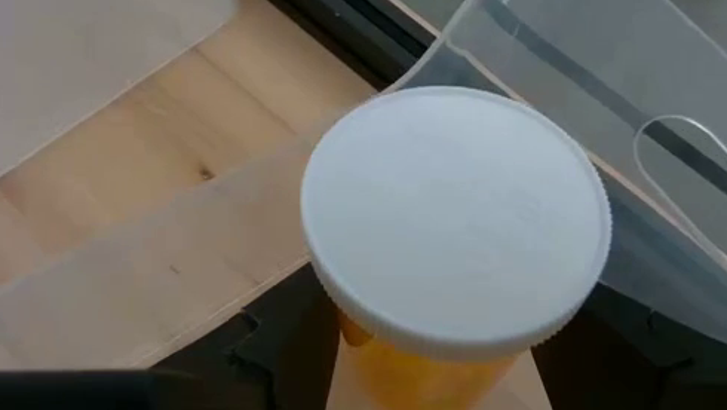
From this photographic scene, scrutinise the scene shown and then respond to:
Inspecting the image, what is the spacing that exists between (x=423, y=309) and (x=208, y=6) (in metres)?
0.15

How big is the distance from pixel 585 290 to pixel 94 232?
0.13m

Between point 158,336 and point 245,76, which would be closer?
point 158,336

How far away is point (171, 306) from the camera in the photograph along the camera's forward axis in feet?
0.44

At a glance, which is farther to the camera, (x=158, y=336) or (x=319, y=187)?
(x=158, y=336)

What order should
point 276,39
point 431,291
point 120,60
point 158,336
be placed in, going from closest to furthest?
1. point 431,291
2. point 158,336
3. point 120,60
4. point 276,39

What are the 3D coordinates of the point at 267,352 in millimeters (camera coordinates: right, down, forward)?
(-12, 19, 64)

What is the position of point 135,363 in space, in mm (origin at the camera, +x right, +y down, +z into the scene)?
(-58, 40, 127)

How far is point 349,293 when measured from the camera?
6.2 centimetres

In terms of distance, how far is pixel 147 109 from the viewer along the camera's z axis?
0.523ft

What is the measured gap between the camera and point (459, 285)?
2.43 inches

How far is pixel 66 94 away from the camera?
0.492 ft

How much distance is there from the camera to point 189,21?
164mm

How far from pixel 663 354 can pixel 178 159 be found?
138 millimetres

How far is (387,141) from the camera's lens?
0.07 meters

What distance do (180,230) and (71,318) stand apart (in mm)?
34

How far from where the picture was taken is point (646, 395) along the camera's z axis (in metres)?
0.06

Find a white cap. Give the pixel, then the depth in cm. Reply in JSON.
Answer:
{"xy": [456, 220], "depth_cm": 6.7}

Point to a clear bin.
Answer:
(662, 140)
